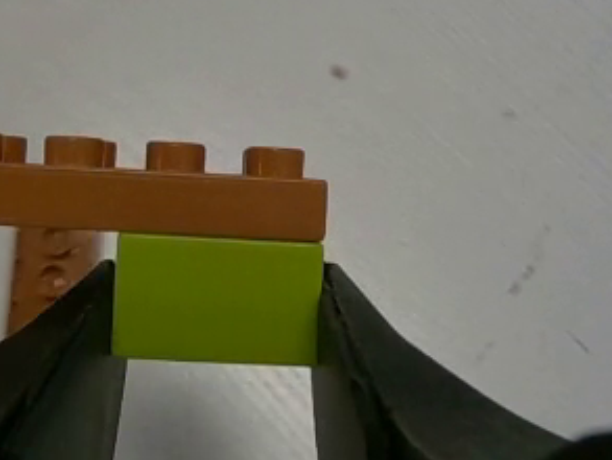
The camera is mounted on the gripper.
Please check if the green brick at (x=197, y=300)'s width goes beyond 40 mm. nope
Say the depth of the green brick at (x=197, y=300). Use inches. 5 in
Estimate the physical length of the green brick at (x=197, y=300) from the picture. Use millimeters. 31 mm
